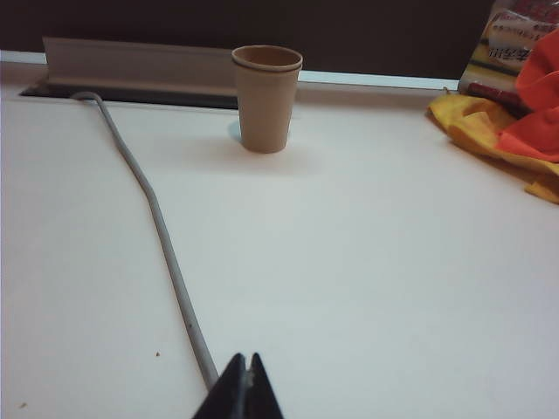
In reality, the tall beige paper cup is 6.1 cm wide.
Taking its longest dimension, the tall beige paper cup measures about 11.8 cm.
